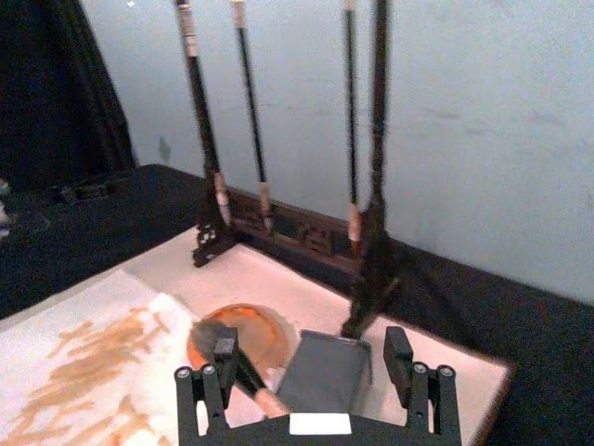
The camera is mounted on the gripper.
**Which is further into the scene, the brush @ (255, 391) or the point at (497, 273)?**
the point at (497, 273)

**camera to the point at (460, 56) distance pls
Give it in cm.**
roughly 37.4 cm

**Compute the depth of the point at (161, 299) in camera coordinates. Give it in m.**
roughly 0.438 m

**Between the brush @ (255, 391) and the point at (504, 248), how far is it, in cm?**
roughly 32.8 cm

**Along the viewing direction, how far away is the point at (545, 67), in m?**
roughly 0.329 m

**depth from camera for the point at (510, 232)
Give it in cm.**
roughly 41.1 cm

